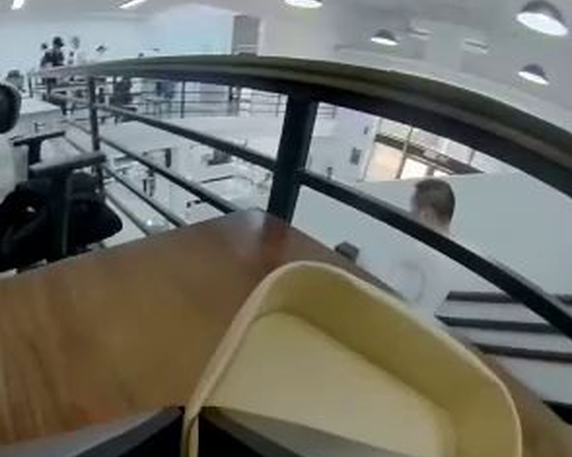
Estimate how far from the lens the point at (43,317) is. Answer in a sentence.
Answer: The camera is 23.4 cm from the point at (43,317).
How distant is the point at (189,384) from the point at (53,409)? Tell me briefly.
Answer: Looks like 12.3 cm.
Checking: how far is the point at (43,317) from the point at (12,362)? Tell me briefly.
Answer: ~6.4 cm
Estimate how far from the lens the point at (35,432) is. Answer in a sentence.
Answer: The depth is 14.0 cm.
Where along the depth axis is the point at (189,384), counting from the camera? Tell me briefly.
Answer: 22.8 cm.
